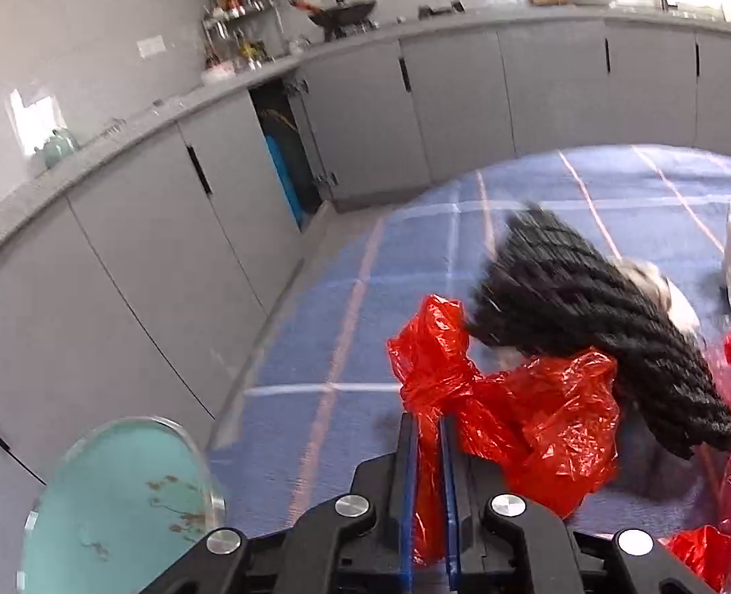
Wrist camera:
Query: How far into the scene is the round teal stool seat seen at column 111, row 521, counting from the camera? Roughly is fine.
Result: 277 millimetres
Query: The red plastic bag seen at column 532, row 414 or point column 226, row 73: which one is nearer the camera?
Result: the red plastic bag seen at column 532, row 414
Query: depth of point column 719, row 278
Roughly is fine.
Result: 198 millimetres
